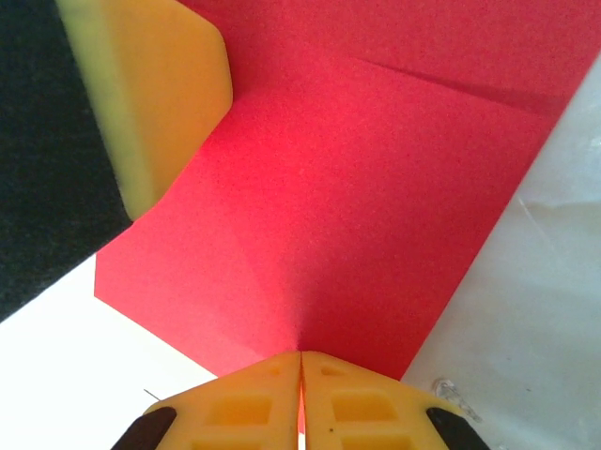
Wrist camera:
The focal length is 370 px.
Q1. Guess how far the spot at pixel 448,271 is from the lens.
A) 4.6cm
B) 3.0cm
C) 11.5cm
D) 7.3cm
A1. D

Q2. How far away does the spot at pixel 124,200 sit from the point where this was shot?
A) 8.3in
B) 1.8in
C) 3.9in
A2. B

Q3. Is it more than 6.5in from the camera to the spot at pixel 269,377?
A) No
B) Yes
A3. A

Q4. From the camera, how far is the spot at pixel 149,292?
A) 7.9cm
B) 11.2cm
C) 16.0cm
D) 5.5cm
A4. B

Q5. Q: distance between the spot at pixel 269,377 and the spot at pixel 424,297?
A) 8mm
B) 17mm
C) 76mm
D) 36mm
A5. D

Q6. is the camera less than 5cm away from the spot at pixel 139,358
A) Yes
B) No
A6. B

